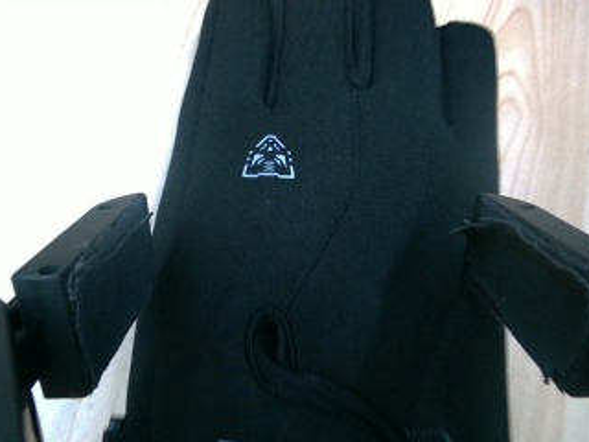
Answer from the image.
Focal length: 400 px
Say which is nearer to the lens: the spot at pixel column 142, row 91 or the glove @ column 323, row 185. the glove @ column 323, row 185
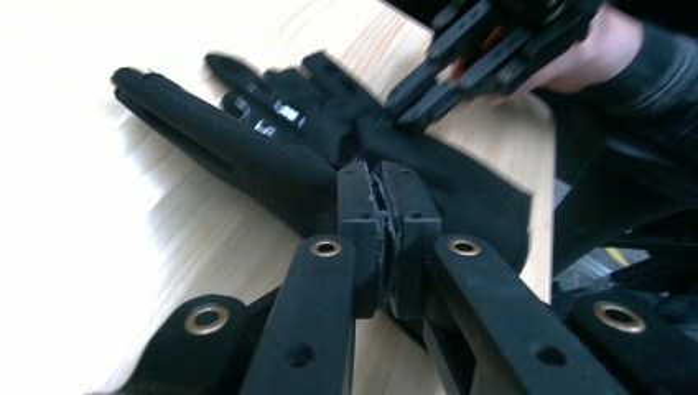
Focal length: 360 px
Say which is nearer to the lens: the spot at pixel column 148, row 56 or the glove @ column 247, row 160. the glove @ column 247, row 160
